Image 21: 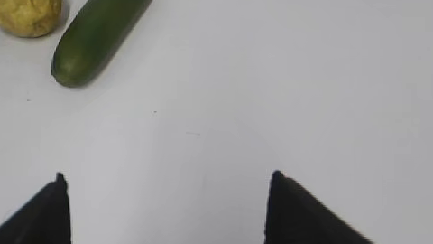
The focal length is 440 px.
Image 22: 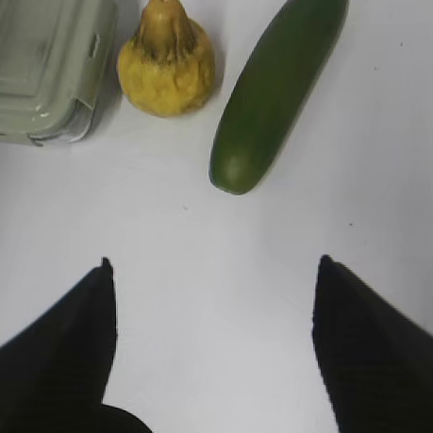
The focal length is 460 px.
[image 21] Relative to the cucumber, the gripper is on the right.
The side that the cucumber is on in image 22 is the right.
